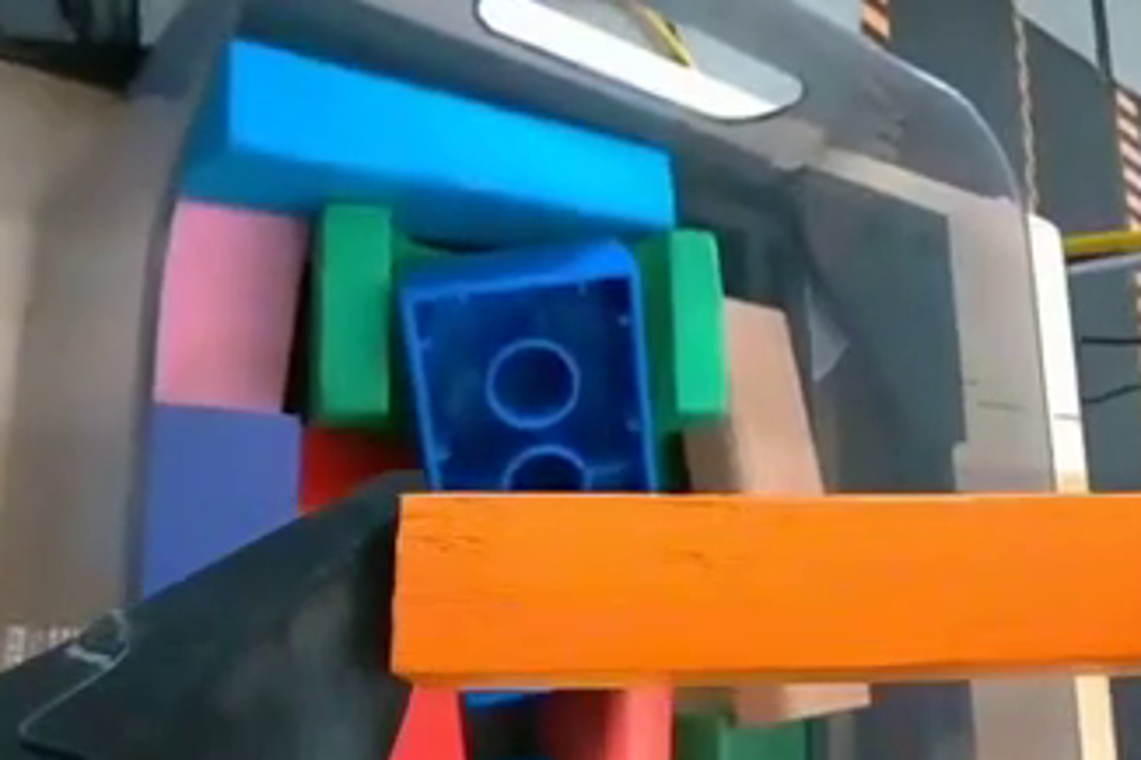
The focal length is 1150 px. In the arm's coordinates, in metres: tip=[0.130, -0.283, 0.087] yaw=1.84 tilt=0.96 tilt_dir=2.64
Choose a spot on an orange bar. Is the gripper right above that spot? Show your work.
Orange bar: at (831, 586)
Spot straight below the gripper: (849, 530)
Gap right in the image ≈ -0.015 m
Gap up in the image ≈ -0.006 m
Image right, in the arm's axes = (cos(yaw), sin(yaw)) = (cos(1.84), sin(1.84)) = (-0.266, 0.964)
Image up, in the arm's axes = (-sin(yaw), cos(yaw)) = (-0.964, -0.266)
Move = gap right × image right + gap up × image up = -0.015 × (-0.266, 0.964) + (-0.006) × (-0.964, -0.266) = (0.010, -0.013) m
New position = tip + move = (0.130, -0.283) + (0.010, -0.013) = (0.140, -0.296) m
Length of the move = √(0.010² + (-0.013)²) = 0.016 m
Lined up (within 0.02 m)? 0.016 < 0.02, so yes
